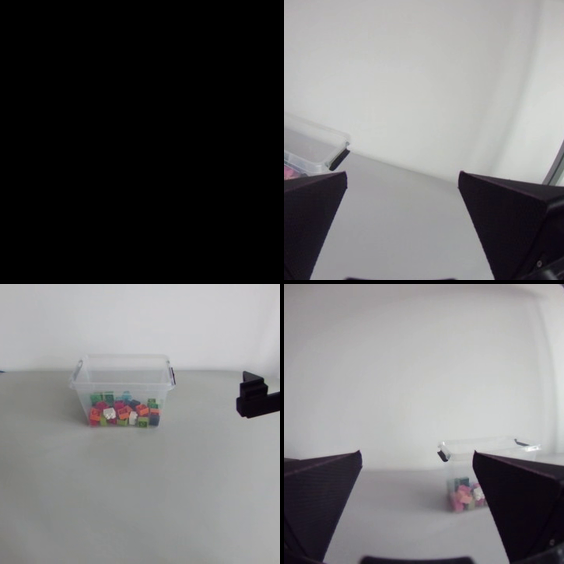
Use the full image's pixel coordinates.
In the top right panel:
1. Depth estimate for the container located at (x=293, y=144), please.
I'd estimate 42.8 centimetres.
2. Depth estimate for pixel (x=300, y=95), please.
I'd estimate 62.4 centimetres.
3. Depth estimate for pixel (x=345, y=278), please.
I'd estimate 24.5 centimetres.
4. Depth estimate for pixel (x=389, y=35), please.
I'd estimate 58.1 centimetres.
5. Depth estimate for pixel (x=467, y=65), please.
I'd estimate 63.9 centimetres.
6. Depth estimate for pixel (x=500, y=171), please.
I'd estimate 80.4 centimetres.
